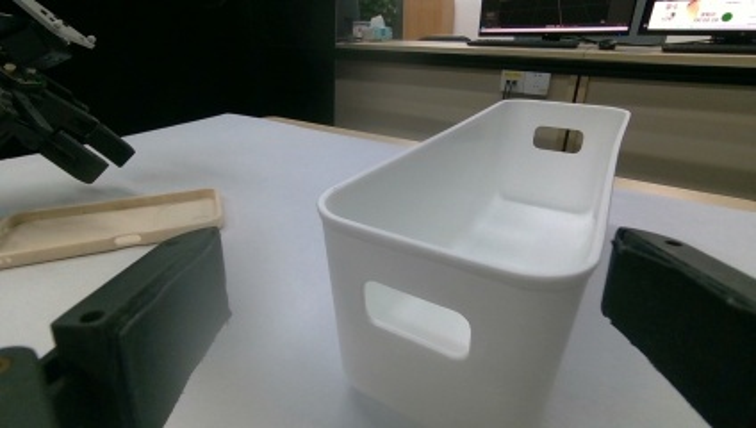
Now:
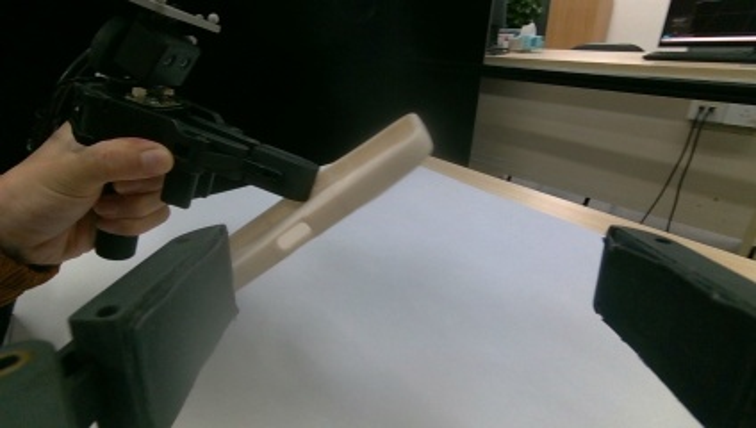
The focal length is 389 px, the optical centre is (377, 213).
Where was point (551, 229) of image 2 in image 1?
[366, 147]
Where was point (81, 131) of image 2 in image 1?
out of view
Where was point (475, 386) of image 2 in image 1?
[285, 226]
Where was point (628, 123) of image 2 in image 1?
[461, 98]
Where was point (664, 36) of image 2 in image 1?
[481, 27]
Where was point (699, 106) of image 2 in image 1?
[506, 80]
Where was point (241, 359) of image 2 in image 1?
[86, 239]
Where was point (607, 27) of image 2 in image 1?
[452, 26]
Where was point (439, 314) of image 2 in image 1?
[266, 197]
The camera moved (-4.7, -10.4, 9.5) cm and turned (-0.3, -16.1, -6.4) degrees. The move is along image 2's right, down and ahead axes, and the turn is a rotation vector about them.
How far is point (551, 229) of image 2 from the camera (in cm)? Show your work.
Match in image 1: (366, 147)
Lens distortion: small
Without the rotation = (366, 147) rotated by (0.3, 16.1, 6.4) degrees = (485, 148)
Shift in y = 148 - 229 = -81 px
Pixels from centre = 148 - 213 = -65 px
Depth = (focal length * move down - pixels from centre * move ahead) / shift = (389 * (-10.4) - (-65) * 9.5) / (-81) = (-4045.6 - (-617.5)) / (-81) = -3428.1 / (-81) = 42.3 cm
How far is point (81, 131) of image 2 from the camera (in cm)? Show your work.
Match in image 1: out of view, so can't triangulate
Depth by eye: about 20.1 cm
